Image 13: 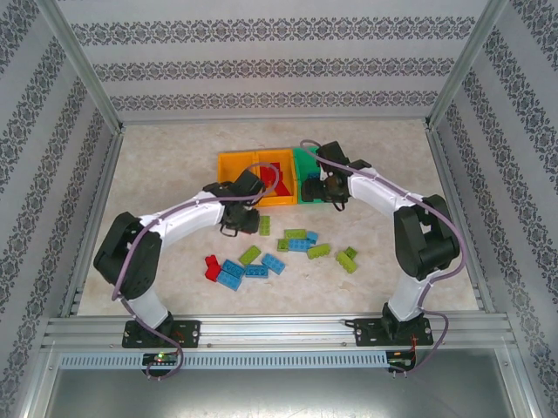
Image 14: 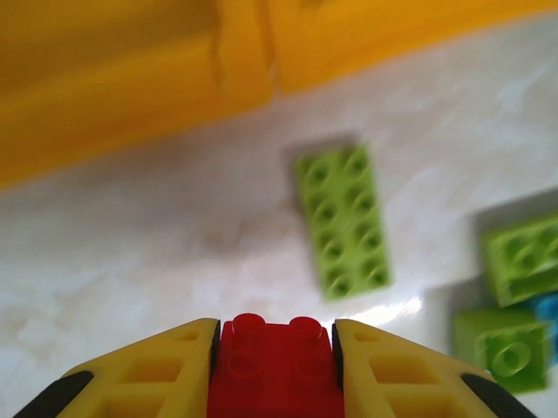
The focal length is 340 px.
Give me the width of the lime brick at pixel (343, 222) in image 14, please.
3.1 centimetres.
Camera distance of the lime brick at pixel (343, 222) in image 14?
14.3 centimetres.
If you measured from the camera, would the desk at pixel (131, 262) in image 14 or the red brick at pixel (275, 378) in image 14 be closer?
The red brick.
